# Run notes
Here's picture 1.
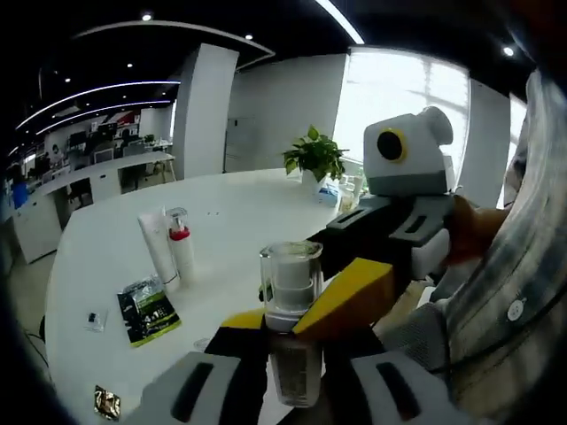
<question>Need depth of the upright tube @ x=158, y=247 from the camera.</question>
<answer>Estimated at 0.266 metres.</answer>
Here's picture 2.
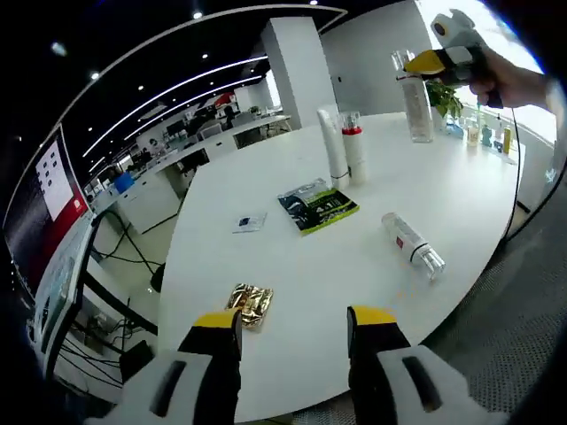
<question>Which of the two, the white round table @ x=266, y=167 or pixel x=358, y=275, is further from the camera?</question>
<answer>It would be the white round table @ x=266, y=167.</answer>
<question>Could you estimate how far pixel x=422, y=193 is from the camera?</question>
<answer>Pixel x=422, y=193 sits about 0.316 metres away.</answer>
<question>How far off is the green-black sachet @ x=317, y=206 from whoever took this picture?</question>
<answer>0.357 metres, roughly.</answer>
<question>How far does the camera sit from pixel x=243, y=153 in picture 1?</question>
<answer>Somewhere near 3.280 metres.</answer>
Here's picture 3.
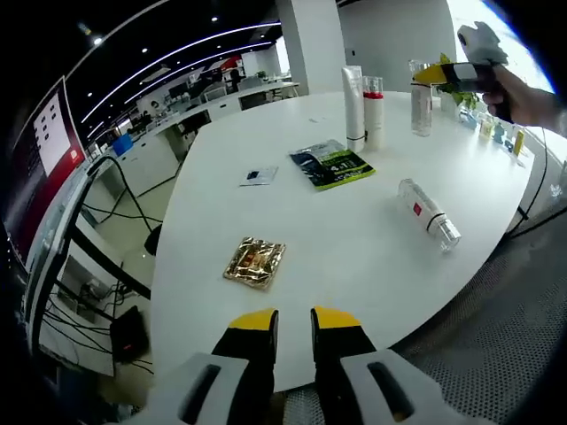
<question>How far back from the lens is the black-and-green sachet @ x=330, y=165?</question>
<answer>Estimated at 0.331 metres.</answer>
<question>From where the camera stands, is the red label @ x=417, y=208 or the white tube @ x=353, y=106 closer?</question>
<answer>The red label, it seems.</answer>
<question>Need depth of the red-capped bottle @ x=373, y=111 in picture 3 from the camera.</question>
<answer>Depth: 0.290 metres.</answer>
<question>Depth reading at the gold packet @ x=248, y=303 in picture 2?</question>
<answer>The gold packet @ x=248, y=303 in picture 2 sits about 0.227 metres away.</answer>
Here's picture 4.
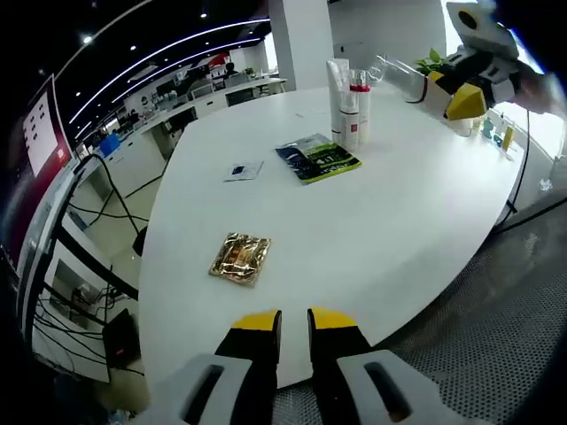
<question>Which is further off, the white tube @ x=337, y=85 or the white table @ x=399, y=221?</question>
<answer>The white tube is further.</answer>
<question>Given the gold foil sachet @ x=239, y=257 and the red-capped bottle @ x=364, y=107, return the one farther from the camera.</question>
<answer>The red-capped bottle is more distant.</answer>
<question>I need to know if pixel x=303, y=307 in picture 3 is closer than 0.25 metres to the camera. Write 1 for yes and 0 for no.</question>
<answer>1</answer>
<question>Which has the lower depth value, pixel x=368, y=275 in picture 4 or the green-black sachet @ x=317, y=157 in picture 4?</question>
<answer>Pixel x=368, y=275 in picture 4 is in front.</answer>
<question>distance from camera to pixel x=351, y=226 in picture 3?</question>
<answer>Pixel x=351, y=226 in picture 3 sits about 0.232 metres away.</answer>
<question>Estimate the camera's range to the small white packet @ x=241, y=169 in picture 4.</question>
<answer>Roughly 0.346 metres.</answer>
